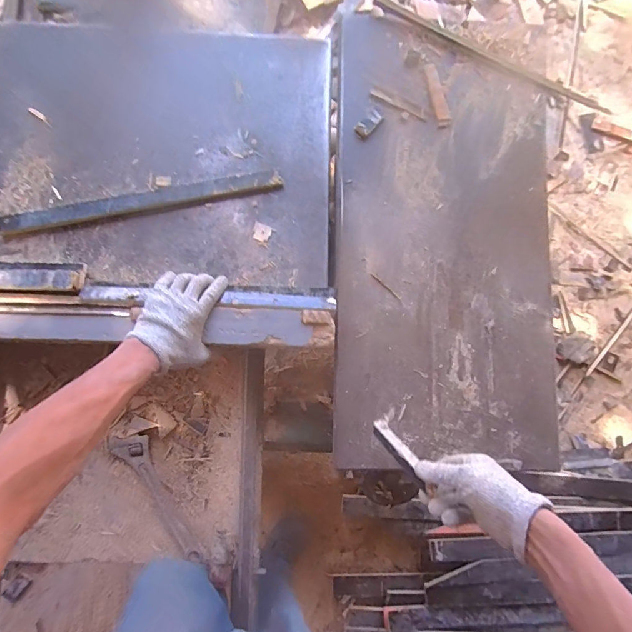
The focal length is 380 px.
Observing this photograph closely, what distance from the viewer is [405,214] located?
713 millimetres

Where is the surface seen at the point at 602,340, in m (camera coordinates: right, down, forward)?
(1.039, 0.098, 1.508)

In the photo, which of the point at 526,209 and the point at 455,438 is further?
the point at 526,209

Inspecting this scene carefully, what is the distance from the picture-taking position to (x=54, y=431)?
350 mm

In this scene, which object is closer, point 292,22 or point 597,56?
point 292,22

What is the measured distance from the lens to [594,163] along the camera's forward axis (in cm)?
158.6

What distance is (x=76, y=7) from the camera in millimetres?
795

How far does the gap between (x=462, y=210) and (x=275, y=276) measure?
13.91 inches

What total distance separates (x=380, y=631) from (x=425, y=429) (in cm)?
100.1

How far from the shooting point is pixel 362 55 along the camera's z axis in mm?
738

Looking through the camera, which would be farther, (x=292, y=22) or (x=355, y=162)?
(x=292, y=22)

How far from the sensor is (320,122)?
0.718 metres

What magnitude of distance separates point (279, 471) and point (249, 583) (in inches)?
24.92

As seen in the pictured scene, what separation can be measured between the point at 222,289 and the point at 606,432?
5.218ft

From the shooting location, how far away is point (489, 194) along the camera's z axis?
2.399ft

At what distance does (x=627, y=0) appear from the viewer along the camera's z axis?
162.3 cm

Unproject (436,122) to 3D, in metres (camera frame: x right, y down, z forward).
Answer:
(0.209, -0.343, 0.737)

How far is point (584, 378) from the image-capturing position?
4.970 feet

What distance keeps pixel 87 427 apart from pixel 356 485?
1.084 m

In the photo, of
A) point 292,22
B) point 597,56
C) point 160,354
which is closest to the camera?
point 160,354

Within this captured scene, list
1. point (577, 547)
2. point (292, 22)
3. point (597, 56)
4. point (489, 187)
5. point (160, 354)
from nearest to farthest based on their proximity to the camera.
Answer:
1. point (577, 547)
2. point (160, 354)
3. point (489, 187)
4. point (292, 22)
5. point (597, 56)

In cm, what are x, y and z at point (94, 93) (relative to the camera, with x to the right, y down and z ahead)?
(-40.6, -40.1, 69.1)

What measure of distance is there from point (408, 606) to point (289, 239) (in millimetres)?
1289
